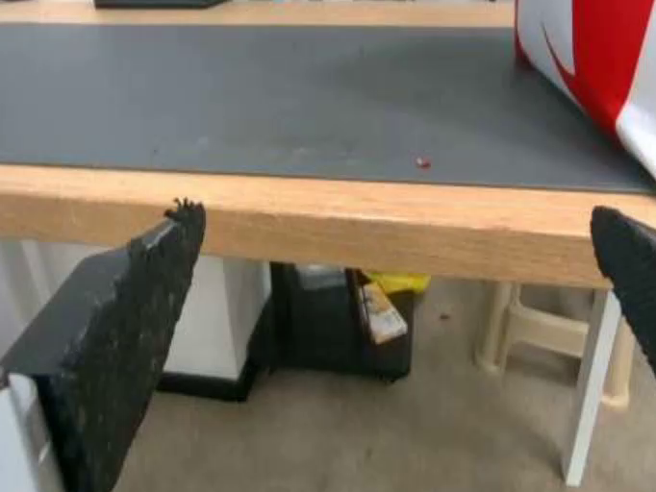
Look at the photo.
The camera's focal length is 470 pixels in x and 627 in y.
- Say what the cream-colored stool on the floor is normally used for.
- Sitting on
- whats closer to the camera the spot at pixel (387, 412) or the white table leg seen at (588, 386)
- the white table leg seen at (588, 386)
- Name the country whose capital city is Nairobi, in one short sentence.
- Nairobi is the capital of Kenya.
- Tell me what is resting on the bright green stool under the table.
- The stool is cream, not green.
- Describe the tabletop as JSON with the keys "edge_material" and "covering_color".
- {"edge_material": "wood", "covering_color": "dark grey"}
